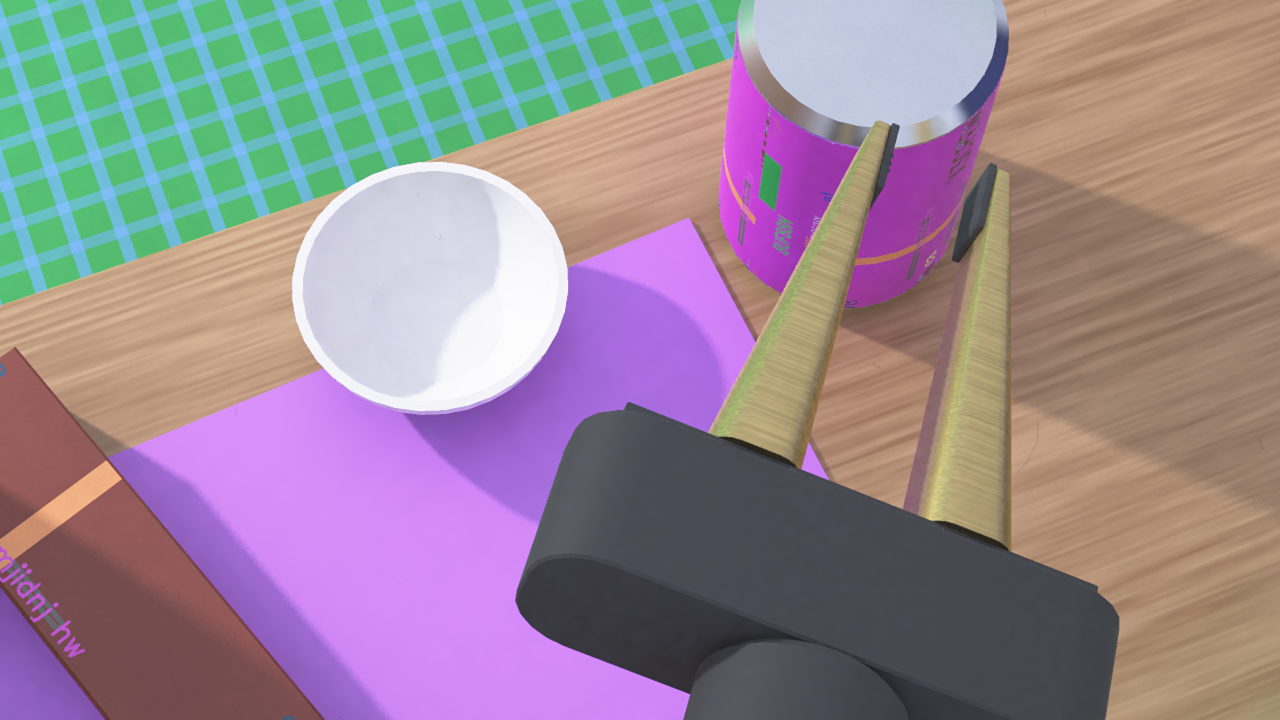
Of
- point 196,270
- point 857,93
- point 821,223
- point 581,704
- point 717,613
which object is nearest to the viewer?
point 717,613

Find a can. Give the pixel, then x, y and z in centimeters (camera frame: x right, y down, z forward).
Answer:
(827, 110), at (5.0, -6.6, 62.2)

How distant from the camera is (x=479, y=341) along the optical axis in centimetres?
70.7

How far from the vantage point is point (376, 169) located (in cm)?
166.2

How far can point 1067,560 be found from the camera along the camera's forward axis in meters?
0.69

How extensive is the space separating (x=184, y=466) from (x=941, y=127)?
245 millimetres

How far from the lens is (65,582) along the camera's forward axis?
2.108ft

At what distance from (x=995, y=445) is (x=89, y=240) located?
1217 millimetres

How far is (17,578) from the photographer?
0.64 metres

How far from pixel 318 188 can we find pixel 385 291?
0.96 meters

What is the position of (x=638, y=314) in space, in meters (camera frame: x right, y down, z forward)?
(0.000, -0.014, 0.716)

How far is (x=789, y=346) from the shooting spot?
512 mm

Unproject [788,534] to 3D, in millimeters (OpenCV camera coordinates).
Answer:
(30, 36, 477)

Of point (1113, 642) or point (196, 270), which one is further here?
point (196, 270)

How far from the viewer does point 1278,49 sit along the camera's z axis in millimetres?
761

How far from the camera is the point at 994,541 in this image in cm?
49.9

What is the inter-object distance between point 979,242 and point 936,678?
12.5 cm

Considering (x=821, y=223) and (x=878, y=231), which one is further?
(x=878, y=231)
